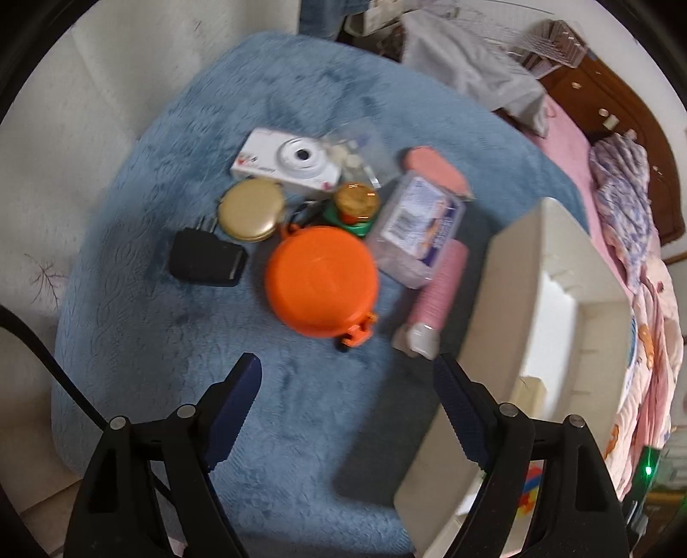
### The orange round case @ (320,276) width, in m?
0.075 m

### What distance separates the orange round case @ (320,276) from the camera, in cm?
16.7 cm

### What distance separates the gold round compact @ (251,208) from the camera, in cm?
19.1 cm

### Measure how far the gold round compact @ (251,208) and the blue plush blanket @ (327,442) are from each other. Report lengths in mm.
194 mm

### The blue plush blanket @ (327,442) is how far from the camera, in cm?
18.3 cm

